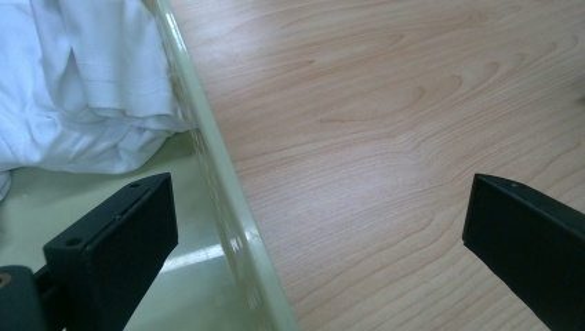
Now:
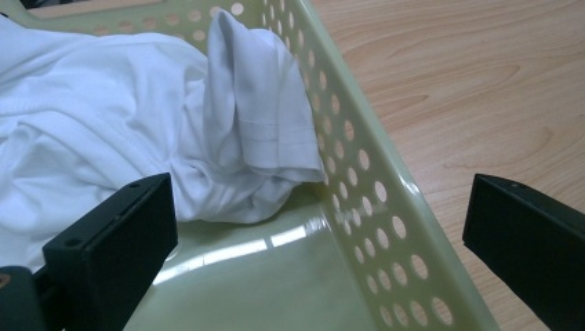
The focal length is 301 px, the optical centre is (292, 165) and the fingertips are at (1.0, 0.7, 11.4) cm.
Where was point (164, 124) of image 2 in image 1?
[22, 79]
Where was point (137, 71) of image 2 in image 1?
out of view
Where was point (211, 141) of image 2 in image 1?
[49, 84]
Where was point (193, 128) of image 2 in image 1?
[45, 79]
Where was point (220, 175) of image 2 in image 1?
[74, 123]
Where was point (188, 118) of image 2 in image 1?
[43, 70]
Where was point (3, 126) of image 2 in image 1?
out of view
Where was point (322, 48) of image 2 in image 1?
out of view
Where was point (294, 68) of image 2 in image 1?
[152, 24]
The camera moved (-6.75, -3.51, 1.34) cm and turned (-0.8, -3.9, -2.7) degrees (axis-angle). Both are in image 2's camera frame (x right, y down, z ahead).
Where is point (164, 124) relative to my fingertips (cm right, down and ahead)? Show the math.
Match in image 1: (22, 79)
Lens distortion: small
Corrected for the turn = (22, 79) rotated by (0.8, 3.9, 2.7) degrees = (60, 68)
Disparity in x = 60 - 164 = -104 px
Pixels from centre = 60 - 292 = -232 px
Depth = (focal length * move right - pixels from centre * move ahead) / disparity = (301 * (-6.75) - (-232) * 1.34) / (-104) = (-2031.75 - (-310.88)) / (-104) = -1720.87 / (-104) = 16.5 cm
Right of the camera = (x - centre x) * depth / focal length = (164 - 292) * 16.5 / 301 = -7.0 cm
Down from the camera = (y - centre y) * depth / focal length = (124 - 165) * 16.5 / 301 = -2.2 cm
Offset = (right, down, depth) - fingertips = (-7.0, -2.2, 16.5) - (1.0, 0.7, 11.4) = (-8.0, -2.9, 5.1) cm
Between the fingers? no
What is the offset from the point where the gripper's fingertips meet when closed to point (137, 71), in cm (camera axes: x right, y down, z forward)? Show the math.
Match in image 1: out of view, so can't triangulate
Depth by eye: about 16.1 cm
Right of the camera = (x - centre x) * depth / focal length = (137 - 292) * 16.1 / 301 = -8.3 cm
Down from the camera = (y - centre y) * depth / focal length = (71 - 165) * 16.1 / 301 = -5.0 cm
Offset = (right, down, depth) - fingertips = (-8.3, -5.0, 16.1) - (1.0, 0.7, 11.4) = (-9.3, -5.7, 4.7) cm
Between the fingers? no
